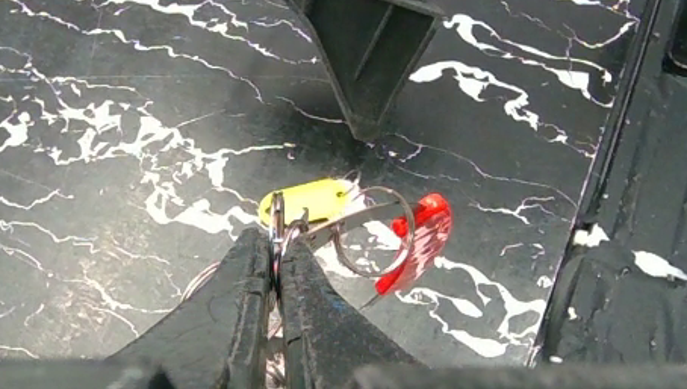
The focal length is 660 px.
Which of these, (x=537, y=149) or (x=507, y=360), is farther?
(x=537, y=149)

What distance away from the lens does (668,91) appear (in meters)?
0.405

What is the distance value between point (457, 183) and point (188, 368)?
30.9 cm

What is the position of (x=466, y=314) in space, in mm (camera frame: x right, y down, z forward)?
(60, 59, 334)

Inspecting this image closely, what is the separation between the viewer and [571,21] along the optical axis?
0.429 meters

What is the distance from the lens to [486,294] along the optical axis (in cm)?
33.9

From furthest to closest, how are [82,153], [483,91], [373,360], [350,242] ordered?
[483,91] > [82,153] > [350,242] > [373,360]

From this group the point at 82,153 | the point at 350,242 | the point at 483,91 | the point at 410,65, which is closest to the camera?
the point at 410,65

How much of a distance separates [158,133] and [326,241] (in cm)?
12.4

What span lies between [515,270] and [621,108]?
128 millimetres

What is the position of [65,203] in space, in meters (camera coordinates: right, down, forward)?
(-0.158, 0.005, 0.360)

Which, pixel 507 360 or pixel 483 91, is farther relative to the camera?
pixel 483 91

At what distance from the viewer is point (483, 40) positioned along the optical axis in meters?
0.421

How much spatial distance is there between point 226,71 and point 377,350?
0.347 metres

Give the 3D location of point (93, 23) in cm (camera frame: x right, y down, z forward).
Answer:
(-17.0, -11.6, 42.6)

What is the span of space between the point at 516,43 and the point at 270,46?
0.513ft

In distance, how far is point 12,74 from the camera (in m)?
0.404

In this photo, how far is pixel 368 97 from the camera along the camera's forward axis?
334 millimetres

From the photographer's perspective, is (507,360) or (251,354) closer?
(251,354)

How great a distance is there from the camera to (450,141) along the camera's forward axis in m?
0.384

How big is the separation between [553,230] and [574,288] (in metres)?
0.032

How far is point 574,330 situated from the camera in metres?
0.333

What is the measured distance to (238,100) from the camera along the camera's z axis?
395 mm
